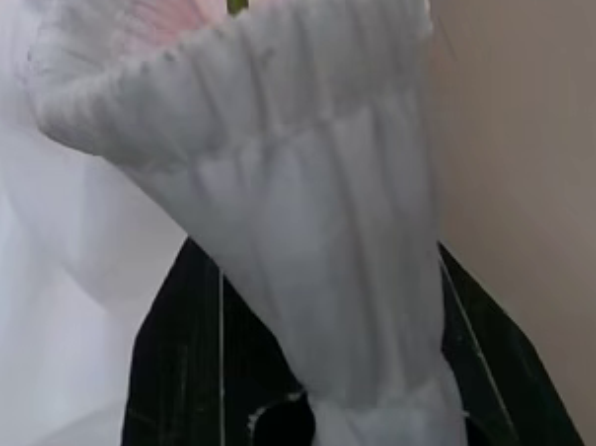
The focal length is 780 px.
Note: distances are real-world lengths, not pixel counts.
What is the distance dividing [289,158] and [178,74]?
0.01 metres

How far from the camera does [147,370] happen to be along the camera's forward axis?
0.213ft

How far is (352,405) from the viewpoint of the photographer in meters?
0.06

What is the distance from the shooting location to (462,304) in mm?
72

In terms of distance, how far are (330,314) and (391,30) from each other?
2.3cm

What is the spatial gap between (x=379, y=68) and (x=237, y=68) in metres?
0.01

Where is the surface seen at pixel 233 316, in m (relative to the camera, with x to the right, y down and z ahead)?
(-0.006, 0.008, 0.069)

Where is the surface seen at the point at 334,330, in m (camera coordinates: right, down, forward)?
(0.003, 0.008, 0.062)

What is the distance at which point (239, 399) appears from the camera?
6.2 centimetres

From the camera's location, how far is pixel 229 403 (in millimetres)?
62

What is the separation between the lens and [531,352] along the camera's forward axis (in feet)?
0.23

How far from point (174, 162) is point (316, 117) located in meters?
0.01

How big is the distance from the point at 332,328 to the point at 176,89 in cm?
2.2

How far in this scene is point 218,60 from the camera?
54 millimetres

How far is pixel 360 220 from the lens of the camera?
60mm

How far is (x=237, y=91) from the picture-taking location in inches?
2.16

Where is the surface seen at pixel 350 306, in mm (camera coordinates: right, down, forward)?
(4, 6, 62)
